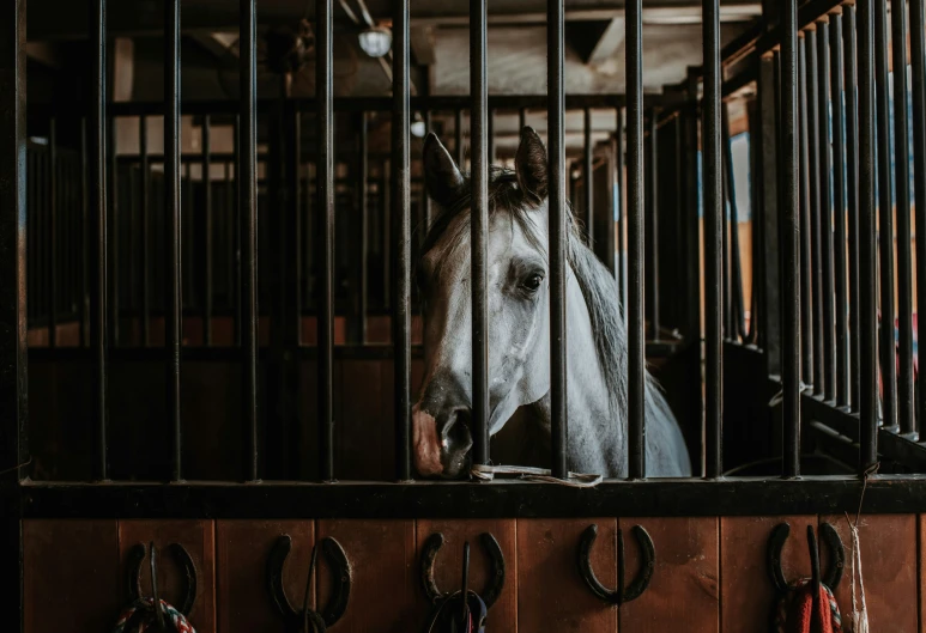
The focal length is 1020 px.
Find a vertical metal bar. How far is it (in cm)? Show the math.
Pixel: (853, 199)
Opposite edges: (849, 5), (853, 411)
Span in the image = √((853 − 849)² + (411 − 5)²) = 406 px
Real span ≈ 91.0 cm
Depth = focal length × real span ÷ span in the image = 1020 × 91.0 ÷ 406 = 228.6 cm
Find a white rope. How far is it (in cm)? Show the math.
Pixel: (536, 475)
Opposite edges: (470, 469), (603, 480)
Span in the image = √((603 − 470)² + (480 − 469)²) = 133 px
Real span ≈ 22.4 cm
Depth = focal length × real span ÷ span in the image = 1020 × 22.4 ÷ 133 = 171.8 cm
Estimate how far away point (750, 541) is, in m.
1.700
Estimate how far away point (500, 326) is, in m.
2.016
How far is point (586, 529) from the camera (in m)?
1.691
